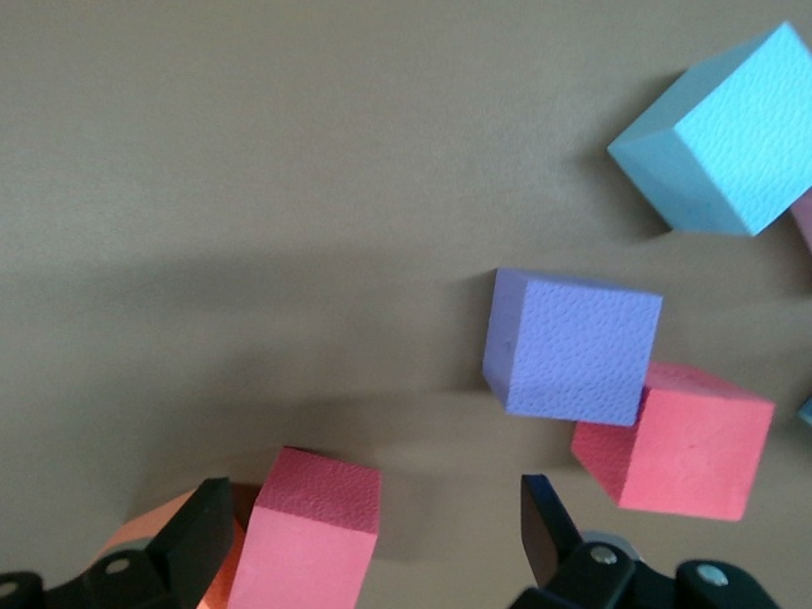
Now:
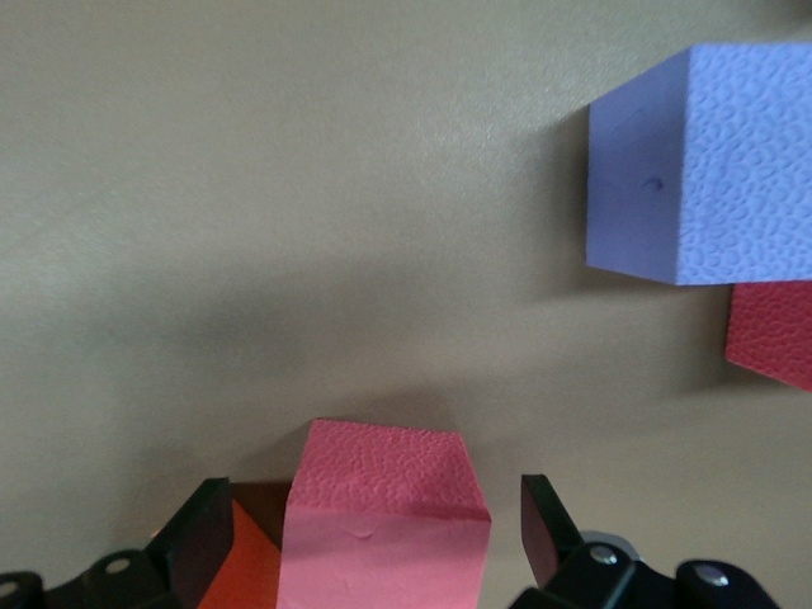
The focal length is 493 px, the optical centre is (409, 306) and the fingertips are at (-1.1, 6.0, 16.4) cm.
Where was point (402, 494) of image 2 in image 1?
[327, 509]
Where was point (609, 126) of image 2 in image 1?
[501, 292]
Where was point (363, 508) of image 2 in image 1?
[300, 515]
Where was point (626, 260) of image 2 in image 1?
[494, 384]
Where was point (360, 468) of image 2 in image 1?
[305, 488]
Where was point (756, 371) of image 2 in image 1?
[586, 466]
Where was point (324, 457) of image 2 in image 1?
[283, 476]
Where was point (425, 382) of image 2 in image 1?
[361, 431]
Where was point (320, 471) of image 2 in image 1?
[279, 486]
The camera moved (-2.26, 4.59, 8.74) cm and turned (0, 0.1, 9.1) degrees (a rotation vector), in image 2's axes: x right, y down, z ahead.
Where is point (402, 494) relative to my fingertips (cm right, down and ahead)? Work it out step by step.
Match in image 1: (327, 509)
Lens distortion: small
With the camera's turn undone = (327, 509) rotated by (0, -0.1, -9.1) degrees = (359, 520)
Shift in x = 359 - 402 = -43 px
Pixels from centre = 359 - 409 = -50 px
Depth = (focal length * move right - pixels from centre * move ahead) / shift = (493 * (-2.26) - (-50) * 8.74) / (-43) = (-1114.18 - (-437)) / (-43) = -677.18 / (-43) = 15.7 cm
Right of the camera = (x - centre x) * depth / focal length = (402 - 409) * 15.7 / 493 = -0.2 cm
Down from the camera = (y - centre y) * depth / focal length = (494 - 306) * 15.7 / 493 = 6.0 cm
Offset = (right, down, depth) - fingertips = (-0.2, 6.0, 15.7) - (-1.1, 6.0, 16.4) = (0.9, 0.0, -0.7) cm
Is that point where the fingertips would close? yes
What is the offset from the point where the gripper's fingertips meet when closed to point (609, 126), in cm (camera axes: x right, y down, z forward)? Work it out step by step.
Match in image 1: (501, 292)
Lens distortion: small
With the camera's turn undone = (501, 292) rotated by (0, -0.1, -9.1) degrees = (497, 278)
Shift in y = 278 - 126 = 152 px
Pixels from centre = 278 - 306 = -28 px
Depth = (focal length * move down - pixels from centre * move ahead) / shift = (493 * 4.59 - (-28) * 8.74) / 152 = (2262.87 - (-244.72)) / 152 = 2507.59 / 152 = 16.5 cm
Right of the camera = (x - centre x) * depth / focal length = (609 - 409) * 16.5 / 493 = 6.7 cm
Down from the camera = (y - centre y) * depth / focal length = (126 - 306) * 16.5 / 493 = -6.0 cm
Offset = (right, down, depth) - fingertips = (6.7, -6.0, 16.5) - (-1.1, 6.0, 16.4) = (7.8, -12.0, 0.1) cm
Is that point where the fingertips would close? no
